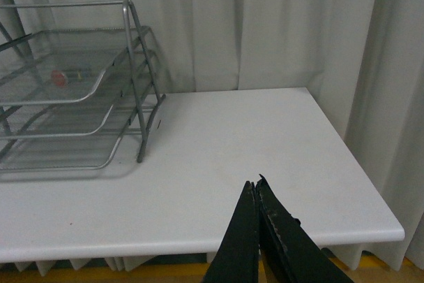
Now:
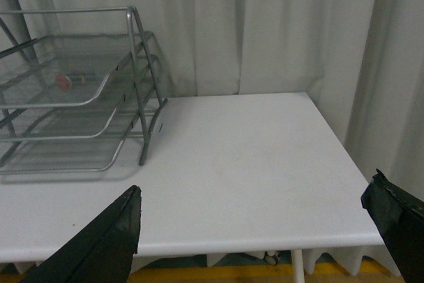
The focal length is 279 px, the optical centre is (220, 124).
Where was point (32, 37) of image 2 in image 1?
[26, 32]
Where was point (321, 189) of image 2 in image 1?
[322, 185]
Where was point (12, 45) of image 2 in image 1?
[6, 40]
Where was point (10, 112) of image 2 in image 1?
[4, 109]
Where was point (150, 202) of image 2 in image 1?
[148, 200]
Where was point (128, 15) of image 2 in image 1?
[124, 9]
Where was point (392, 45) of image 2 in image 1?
[393, 39]
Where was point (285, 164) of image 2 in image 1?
[285, 161]
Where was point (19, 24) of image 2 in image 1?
[12, 19]
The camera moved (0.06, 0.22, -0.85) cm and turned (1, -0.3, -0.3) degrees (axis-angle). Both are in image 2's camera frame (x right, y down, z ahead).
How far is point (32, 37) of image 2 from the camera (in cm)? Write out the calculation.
In image 1: (26, 32)
Lens distortion: small
Corrected for the turn = (26, 32) rotated by (-1, 0.3, 0.3) degrees = (30, 37)
Shift in x = 30 - 32 = -2 px, too small to triangulate
Depth by eye ≈ 64.0 cm
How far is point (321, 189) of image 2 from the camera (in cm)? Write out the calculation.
In image 1: (322, 185)
Lens distortion: small
Corrected for the turn = (322, 185) rotated by (-1, 0.3, 0.3) degrees = (324, 191)
Shift in x = 324 - 321 = 3 px, too small to triangulate
Depth by eye ≈ 47.0 cm
